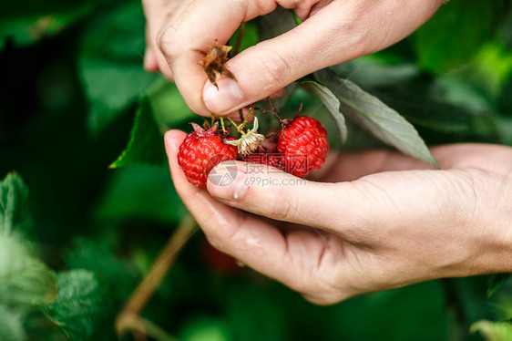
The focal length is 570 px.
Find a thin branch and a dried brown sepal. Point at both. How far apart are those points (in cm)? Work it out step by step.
Thin branch: pixel (155, 275), depth ~ 27.3 cm
Dried brown sepal: pixel (217, 63), depth ~ 18.0 cm
Gap across the image ~ 9.2 cm
Depth gap = 27.3 - 18.0 = 9.3 cm
Distance = sqrt(gap across the image**2 + depth gap**2) = sqrt(9.2**2 + 9.3**2) = 13.1 cm
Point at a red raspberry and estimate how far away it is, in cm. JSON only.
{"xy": [203, 153], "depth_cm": 19.5}
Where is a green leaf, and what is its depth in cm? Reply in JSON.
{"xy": [376, 117], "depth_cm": 20.4}
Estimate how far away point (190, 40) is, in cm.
18.5
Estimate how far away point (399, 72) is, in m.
0.273
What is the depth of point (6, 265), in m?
0.176
